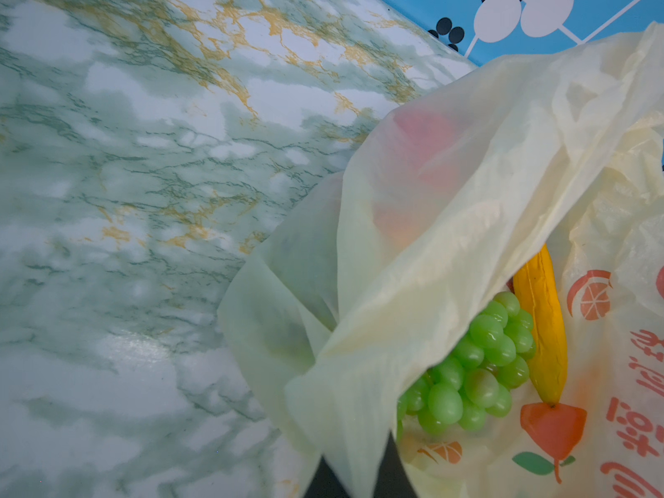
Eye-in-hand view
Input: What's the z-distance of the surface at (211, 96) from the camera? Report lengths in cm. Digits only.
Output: 20.8
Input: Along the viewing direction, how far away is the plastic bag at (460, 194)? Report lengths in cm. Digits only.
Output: 8.2
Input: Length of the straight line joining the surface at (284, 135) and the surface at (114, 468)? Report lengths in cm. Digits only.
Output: 20.5
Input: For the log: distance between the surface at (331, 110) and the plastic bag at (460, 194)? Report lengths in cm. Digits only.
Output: 19.4
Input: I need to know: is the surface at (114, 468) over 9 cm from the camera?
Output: yes
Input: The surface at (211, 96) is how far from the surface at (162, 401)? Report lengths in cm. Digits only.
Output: 18.7
